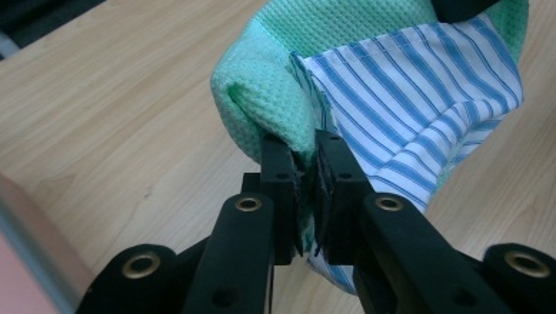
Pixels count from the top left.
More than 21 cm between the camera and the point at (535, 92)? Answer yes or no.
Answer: Yes.
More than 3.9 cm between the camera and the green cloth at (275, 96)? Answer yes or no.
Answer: Yes.
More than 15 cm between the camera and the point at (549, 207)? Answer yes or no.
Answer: Yes.
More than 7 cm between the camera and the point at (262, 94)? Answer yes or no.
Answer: Yes.
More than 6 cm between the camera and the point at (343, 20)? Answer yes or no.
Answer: Yes.
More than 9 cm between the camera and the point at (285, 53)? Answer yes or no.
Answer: Yes.
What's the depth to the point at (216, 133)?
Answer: About 27.4 cm.
